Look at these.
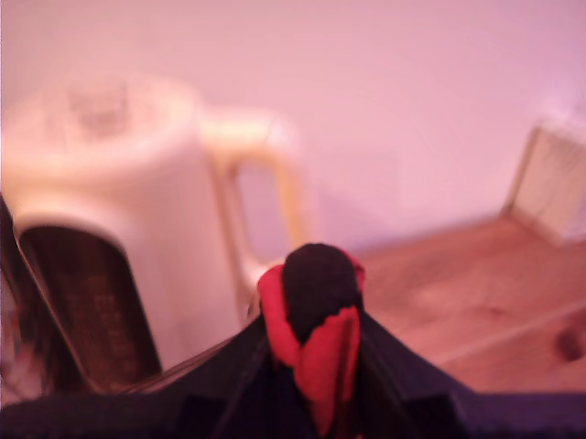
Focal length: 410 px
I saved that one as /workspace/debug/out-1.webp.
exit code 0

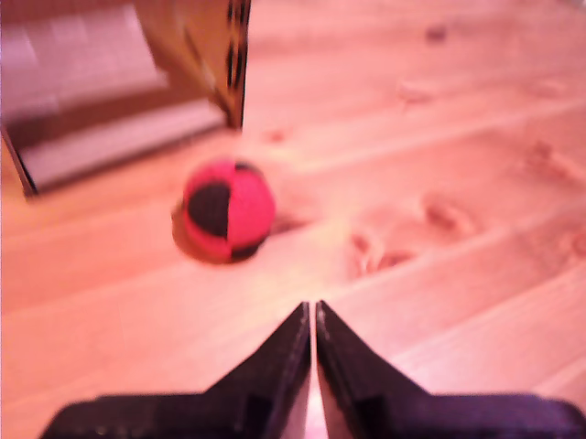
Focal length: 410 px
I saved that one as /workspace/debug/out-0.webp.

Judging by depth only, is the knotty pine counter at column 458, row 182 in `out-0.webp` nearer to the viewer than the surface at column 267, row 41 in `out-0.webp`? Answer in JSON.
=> {"result": true}
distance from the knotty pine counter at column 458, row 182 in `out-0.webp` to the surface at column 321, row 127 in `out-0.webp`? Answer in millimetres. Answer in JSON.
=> {"result_mm": 115}
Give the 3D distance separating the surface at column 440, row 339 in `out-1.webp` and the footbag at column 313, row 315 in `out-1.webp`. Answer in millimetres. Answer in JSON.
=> {"result_mm": 398}
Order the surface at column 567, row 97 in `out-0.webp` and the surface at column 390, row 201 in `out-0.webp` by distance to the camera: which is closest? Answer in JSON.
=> {"result": "surface at column 390, row 201 in `out-0.webp`"}
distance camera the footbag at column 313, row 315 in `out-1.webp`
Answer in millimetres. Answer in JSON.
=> {"result_mm": 95}
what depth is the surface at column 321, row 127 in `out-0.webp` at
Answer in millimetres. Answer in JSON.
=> {"result_mm": 334}
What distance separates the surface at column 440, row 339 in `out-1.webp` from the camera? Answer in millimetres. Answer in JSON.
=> {"result_mm": 447}
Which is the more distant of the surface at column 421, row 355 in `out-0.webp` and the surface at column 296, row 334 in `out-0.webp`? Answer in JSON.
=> {"result": "surface at column 421, row 355 in `out-0.webp`"}
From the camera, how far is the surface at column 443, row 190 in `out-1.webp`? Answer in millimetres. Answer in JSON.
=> {"result_mm": 546}
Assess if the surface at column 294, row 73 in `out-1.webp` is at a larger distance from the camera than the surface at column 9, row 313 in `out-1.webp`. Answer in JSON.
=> {"result": true}
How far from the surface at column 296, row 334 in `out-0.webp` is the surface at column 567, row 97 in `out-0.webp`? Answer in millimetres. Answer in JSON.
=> {"result_mm": 458}
